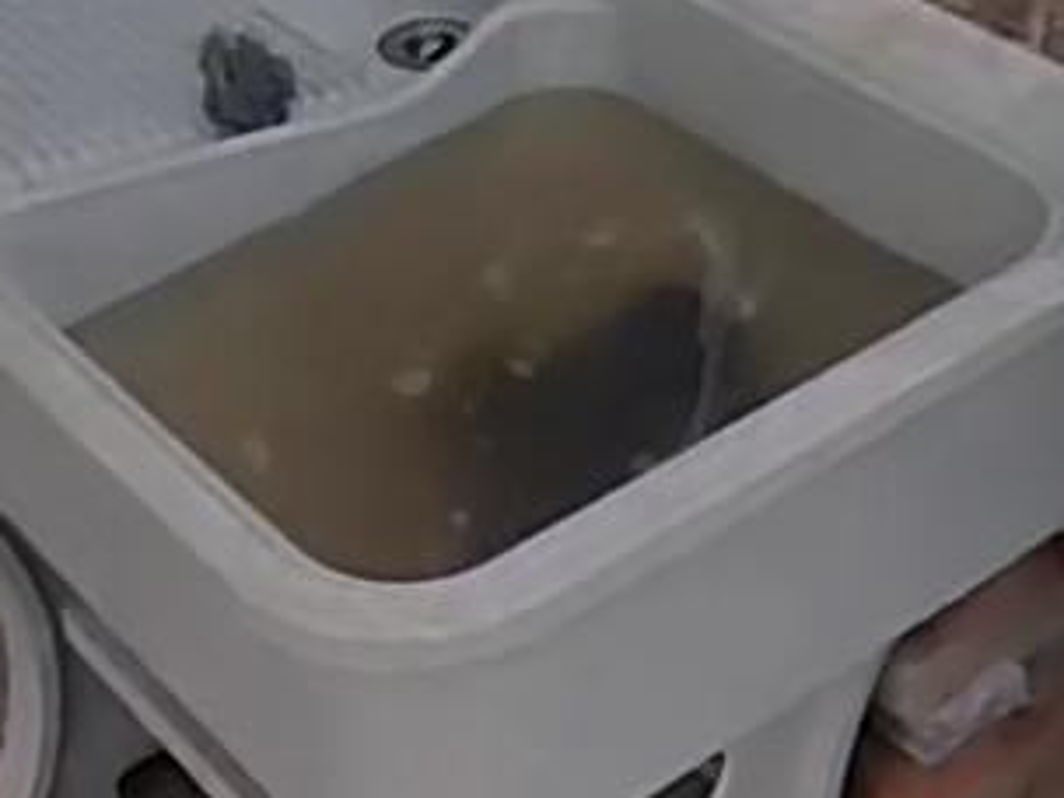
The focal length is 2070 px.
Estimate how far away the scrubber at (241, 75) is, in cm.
120.6
